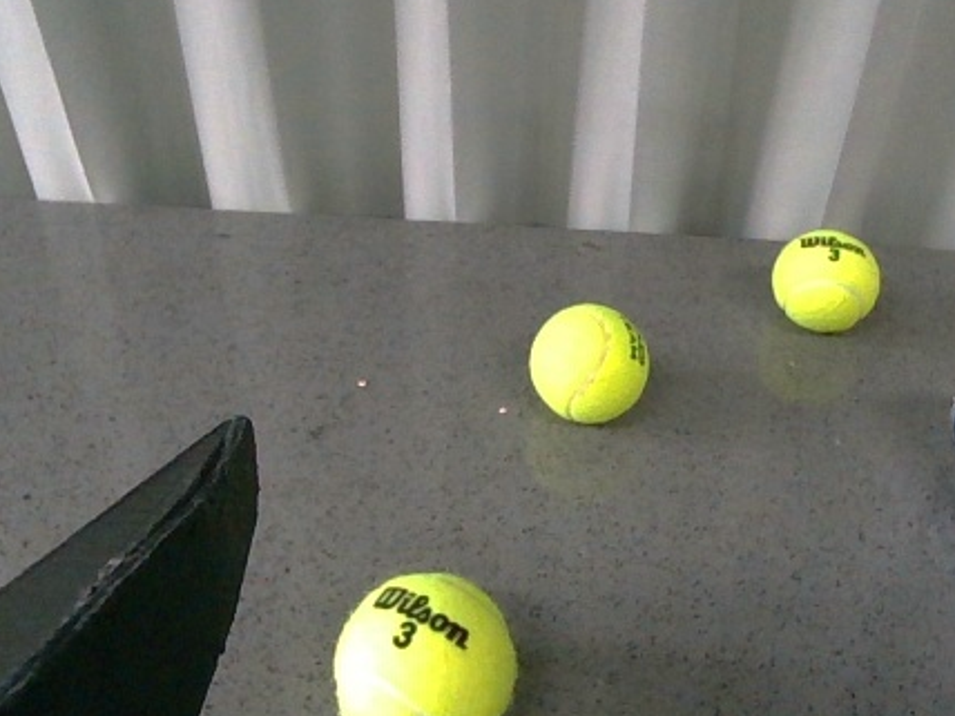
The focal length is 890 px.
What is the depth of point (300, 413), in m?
0.508
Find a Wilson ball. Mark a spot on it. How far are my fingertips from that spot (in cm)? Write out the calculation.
Where the fingertips would meet: at (610, 457), depth ≈ 10.2 cm
Wilson ball: at (425, 670), depth ≈ 31.0 cm
Forward = object depth − fingertip depth = 31.0 − 10.2 = 20.8 cm
Right of the fingertips ≈ -4.6 cm
Down from the fingertips ≈ 11.9 cm
Distance = √(forward² + right² + down²) = √(20.8² + (-4.6)² + 11.9²) = 24.4 cm
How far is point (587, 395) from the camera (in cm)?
48.5
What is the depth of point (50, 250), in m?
0.649
